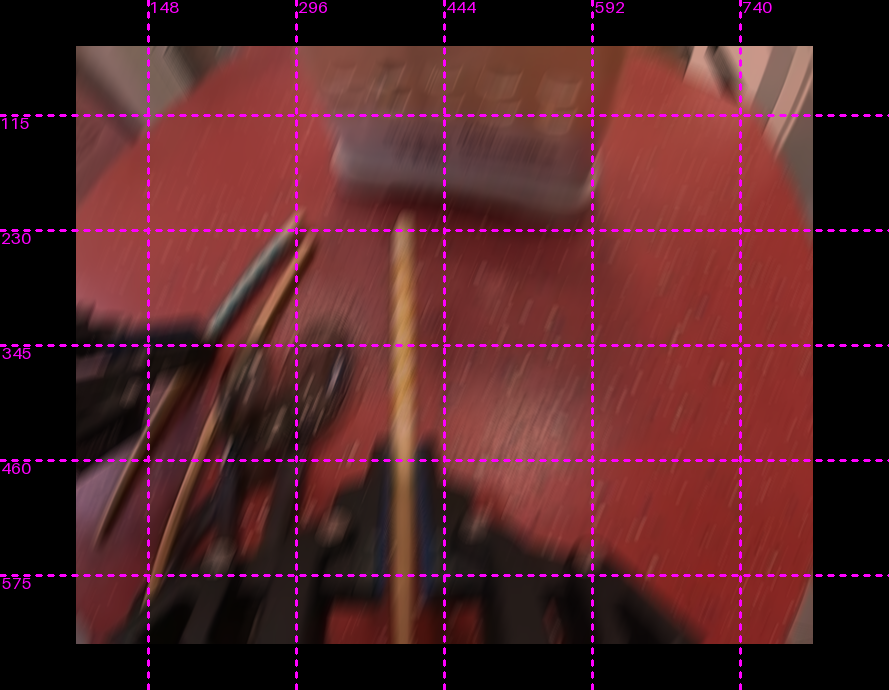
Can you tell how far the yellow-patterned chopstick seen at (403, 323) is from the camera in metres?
0.134 m
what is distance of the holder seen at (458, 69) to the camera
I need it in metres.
0.122 m
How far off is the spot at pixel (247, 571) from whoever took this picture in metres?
0.060 m
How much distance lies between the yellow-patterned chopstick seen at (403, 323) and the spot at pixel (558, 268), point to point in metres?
0.095 m
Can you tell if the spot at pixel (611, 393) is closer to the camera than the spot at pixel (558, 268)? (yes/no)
Yes
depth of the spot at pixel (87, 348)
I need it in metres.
0.117 m
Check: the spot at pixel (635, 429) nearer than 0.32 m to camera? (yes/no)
Yes
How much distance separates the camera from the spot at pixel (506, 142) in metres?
0.156 m
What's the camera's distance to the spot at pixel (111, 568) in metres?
0.121 m
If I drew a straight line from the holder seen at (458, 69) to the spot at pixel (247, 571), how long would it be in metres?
0.180 m
